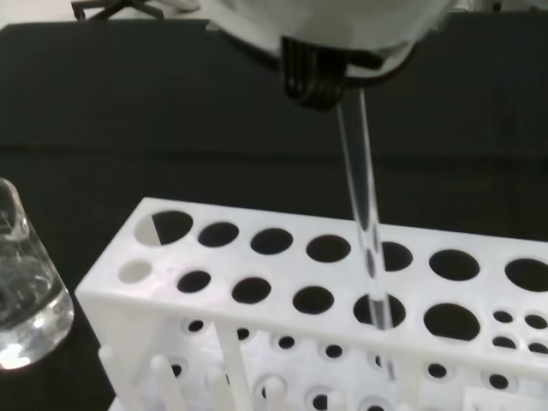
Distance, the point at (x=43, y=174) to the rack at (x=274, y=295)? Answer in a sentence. The estimated distance from the rack at (x=274, y=295) to the point at (x=43, y=174) is 341 millimeters.
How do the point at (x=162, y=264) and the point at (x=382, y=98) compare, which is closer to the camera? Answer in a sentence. Between the point at (x=162, y=264) and the point at (x=382, y=98), the one more in the foreground is the point at (x=162, y=264).
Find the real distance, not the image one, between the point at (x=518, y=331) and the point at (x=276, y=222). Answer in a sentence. The vector from the point at (x=518, y=331) to the point at (x=276, y=222) has a length of 121 millimeters.
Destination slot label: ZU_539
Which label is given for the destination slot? The destination slot label is ZU_539.
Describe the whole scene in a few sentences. A white rack with rows of round holes and upright pegs stands on a dark surface. A clear, slim tube held from above reaches down toward one of the holes. At the left edge is a clear glass container with some clear liquid in it.
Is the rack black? No, the rack is white.
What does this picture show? It shows a clear, slim tube held over a white rack full of round holes, with a clear glass container off to the left.
